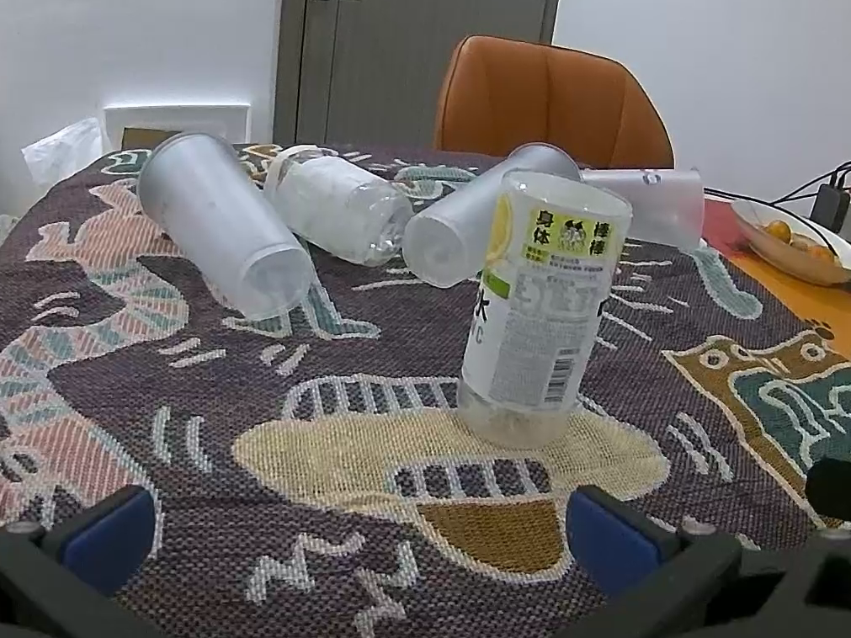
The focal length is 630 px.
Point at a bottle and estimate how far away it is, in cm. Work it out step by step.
Location: (335, 203)
Edges: (267, 171), (402, 238)
Size in the image = sqrt((402 - 267)^2 + (238 - 171)^2) = 151 px
True size ≈ 11.2 cm
Distance from the camera = focal length * true size / size in the image = 630 * 11.2 / 151 = 46.7 cm
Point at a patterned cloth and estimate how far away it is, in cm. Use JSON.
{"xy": [335, 518], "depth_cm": 25.3}
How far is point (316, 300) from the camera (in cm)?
40.4
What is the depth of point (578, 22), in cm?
163.1
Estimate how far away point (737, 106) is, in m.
1.07
